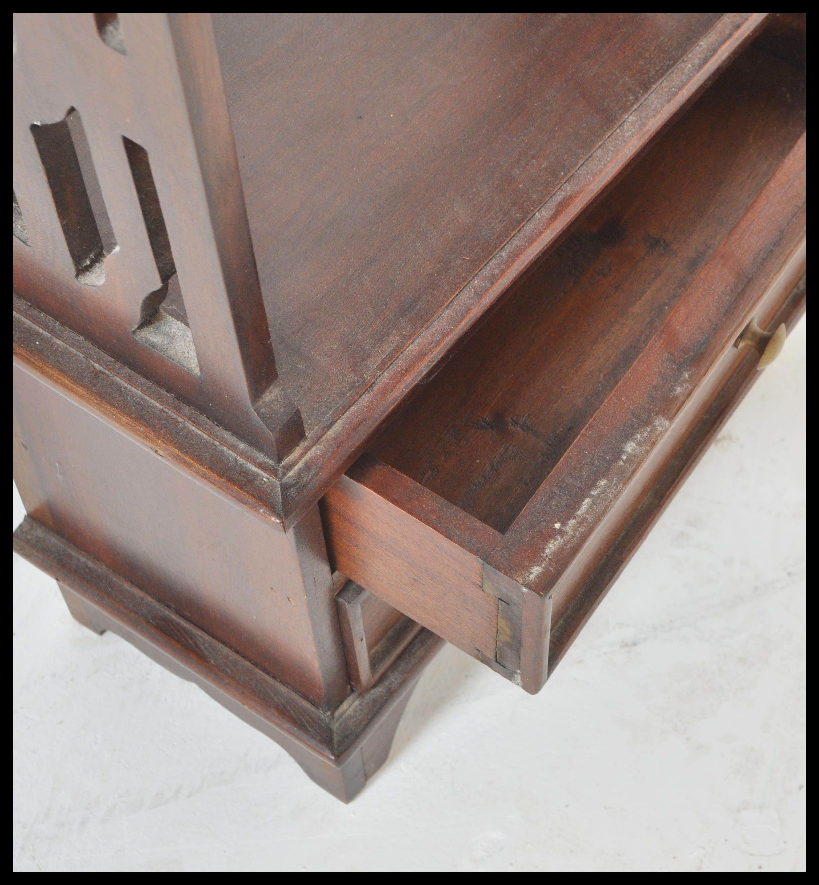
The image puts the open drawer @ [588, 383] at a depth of forty-six inches.
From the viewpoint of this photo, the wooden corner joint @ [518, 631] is thirty-nine inches away.
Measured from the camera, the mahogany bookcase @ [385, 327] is forty-one inches away.
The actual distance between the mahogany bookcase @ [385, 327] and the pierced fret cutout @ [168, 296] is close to five inches.
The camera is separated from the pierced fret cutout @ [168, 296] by forty inches.
